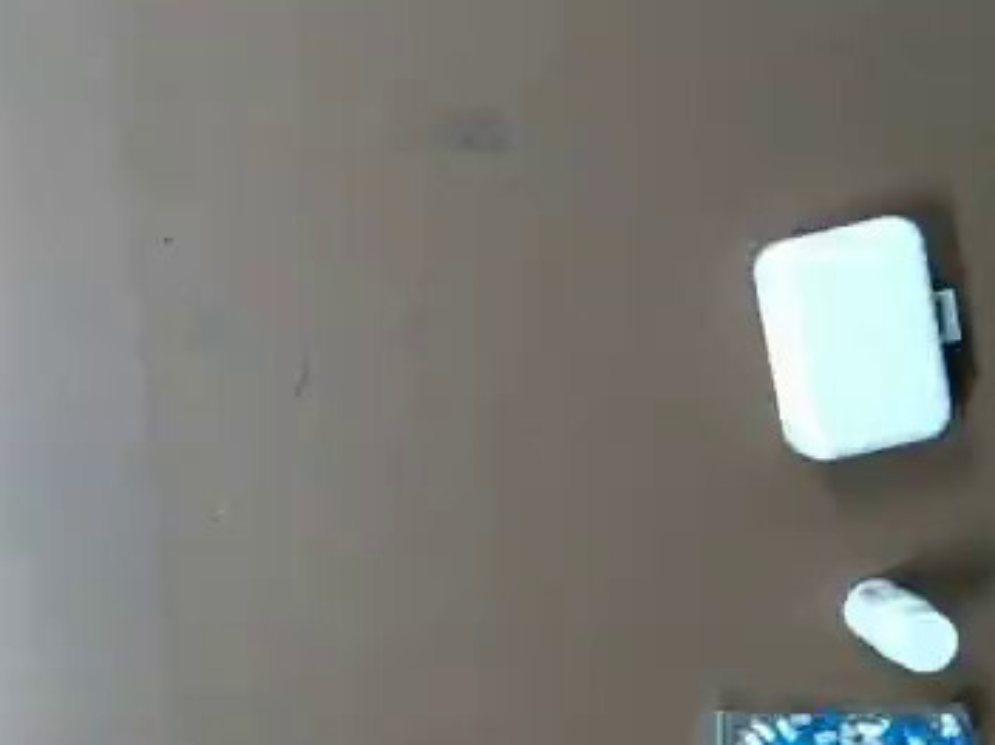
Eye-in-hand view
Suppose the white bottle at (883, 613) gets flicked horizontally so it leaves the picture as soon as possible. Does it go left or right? Right
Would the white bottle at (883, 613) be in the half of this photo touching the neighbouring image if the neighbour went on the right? Yes
